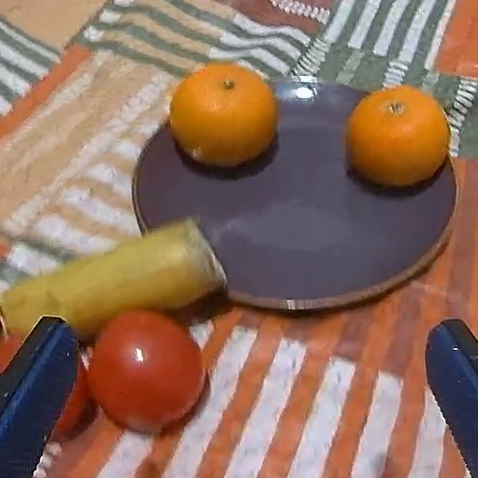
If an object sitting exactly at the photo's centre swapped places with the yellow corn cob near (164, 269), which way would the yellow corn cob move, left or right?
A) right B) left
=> A) right
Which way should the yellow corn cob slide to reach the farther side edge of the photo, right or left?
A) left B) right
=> B) right
